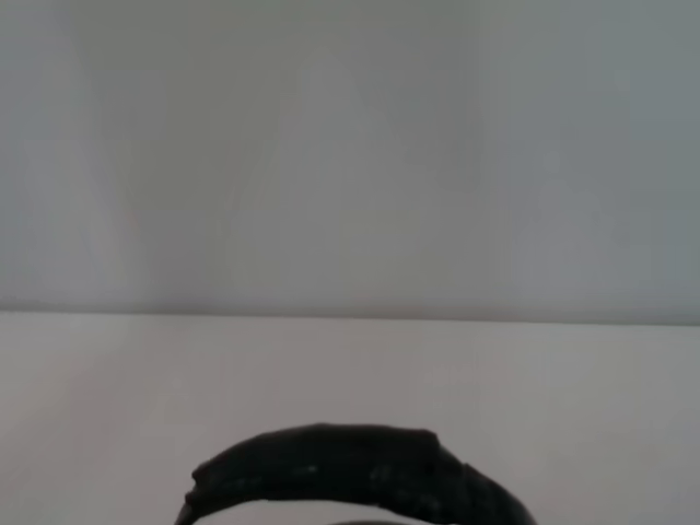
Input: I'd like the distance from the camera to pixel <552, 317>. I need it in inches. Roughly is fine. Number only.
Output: 19
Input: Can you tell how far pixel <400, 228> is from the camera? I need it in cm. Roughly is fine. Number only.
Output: 47
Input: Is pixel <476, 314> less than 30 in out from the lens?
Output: yes
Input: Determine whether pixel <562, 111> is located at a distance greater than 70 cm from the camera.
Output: no
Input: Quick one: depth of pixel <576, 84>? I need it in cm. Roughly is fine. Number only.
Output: 39
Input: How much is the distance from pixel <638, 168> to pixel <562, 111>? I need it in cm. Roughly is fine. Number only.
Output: 6
